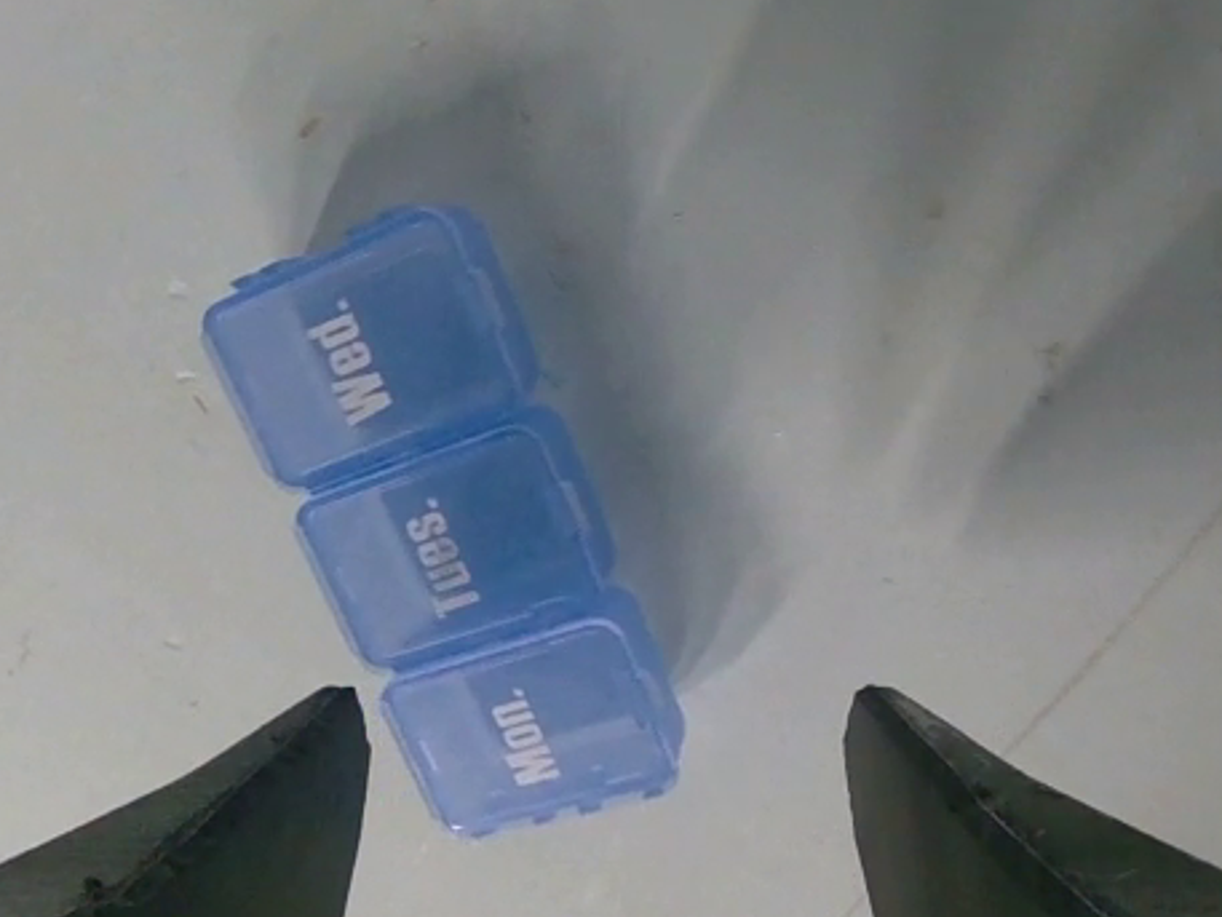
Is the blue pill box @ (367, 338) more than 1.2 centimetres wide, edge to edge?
Yep
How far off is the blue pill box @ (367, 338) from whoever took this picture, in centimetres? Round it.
Approximately 15 centimetres.
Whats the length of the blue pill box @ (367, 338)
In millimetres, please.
I'd guess 40 millimetres.
